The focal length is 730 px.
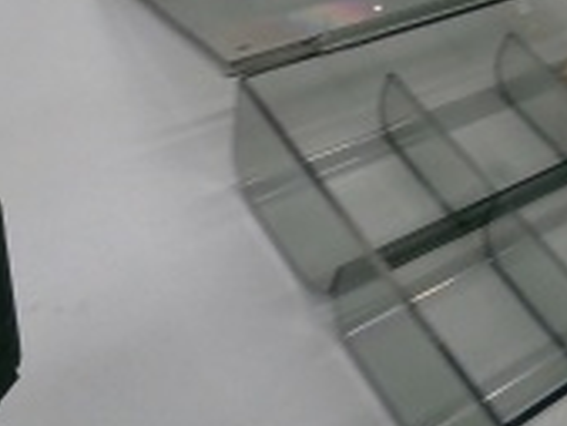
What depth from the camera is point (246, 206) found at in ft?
0.801

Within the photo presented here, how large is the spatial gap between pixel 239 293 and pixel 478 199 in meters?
0.082

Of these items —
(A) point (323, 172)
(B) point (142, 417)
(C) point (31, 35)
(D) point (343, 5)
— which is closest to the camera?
(B) point (142, 417)

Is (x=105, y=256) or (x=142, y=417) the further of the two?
(x=105, y=256)

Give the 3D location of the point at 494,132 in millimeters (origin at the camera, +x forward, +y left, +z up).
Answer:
(276, -81, 31)

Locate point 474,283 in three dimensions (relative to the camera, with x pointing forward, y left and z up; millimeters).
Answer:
(234, -62, -23)

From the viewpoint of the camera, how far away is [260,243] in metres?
0.236

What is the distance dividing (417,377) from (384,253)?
0.166 ft

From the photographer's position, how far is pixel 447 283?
23.2 centimetres

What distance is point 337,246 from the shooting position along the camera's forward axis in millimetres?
199

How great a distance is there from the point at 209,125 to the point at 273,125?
6.2 cm

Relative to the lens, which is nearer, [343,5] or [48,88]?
[48,88]

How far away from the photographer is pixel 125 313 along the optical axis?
0.216 m

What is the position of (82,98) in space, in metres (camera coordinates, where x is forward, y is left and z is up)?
(0.264, 0.071, 0.041)

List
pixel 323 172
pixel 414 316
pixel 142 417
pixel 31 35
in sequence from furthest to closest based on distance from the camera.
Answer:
pixel 31 35, pixel 323 172, pixel 142 417, pixel 414 316

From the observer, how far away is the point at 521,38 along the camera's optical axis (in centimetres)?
27.4

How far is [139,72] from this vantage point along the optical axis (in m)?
0.275

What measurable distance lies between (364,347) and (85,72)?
14.6 centimetres

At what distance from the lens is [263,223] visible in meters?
0.241

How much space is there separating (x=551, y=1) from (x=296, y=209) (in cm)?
14.6

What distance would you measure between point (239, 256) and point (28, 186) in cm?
7.2

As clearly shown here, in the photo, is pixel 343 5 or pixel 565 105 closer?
pixel 565 105

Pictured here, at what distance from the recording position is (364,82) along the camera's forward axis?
25.2cm
